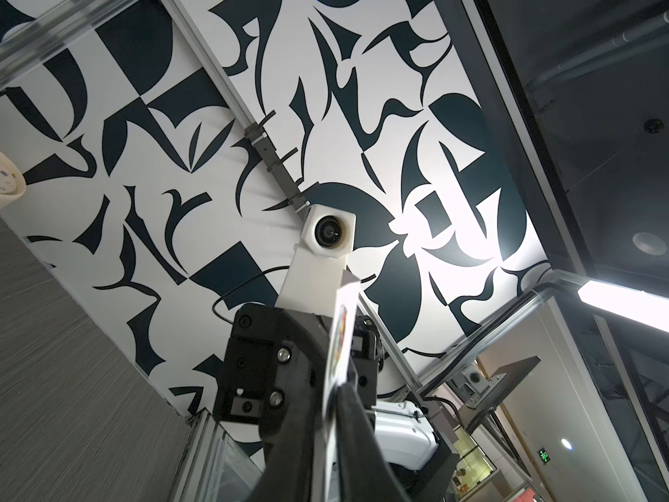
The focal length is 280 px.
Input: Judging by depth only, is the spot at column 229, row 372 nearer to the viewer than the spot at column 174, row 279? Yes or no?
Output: Yes
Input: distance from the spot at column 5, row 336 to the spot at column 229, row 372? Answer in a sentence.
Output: The real-world distance between the spot at column 5, row 336 and the spot at column 229, row 372 is approximately 44.3 cm.
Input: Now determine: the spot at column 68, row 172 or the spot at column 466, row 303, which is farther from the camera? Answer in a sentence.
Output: Comparing the spot at column 68, row 172 with the spot at column 466, row 303, the object at greater depth is the spot at column 466, row 303.
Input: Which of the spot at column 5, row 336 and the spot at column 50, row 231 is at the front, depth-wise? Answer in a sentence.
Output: In the depth comparison of the spot at column 5, row 336 and the spot at column 50, row 231, the closer one is the spot at column 5, row 336.
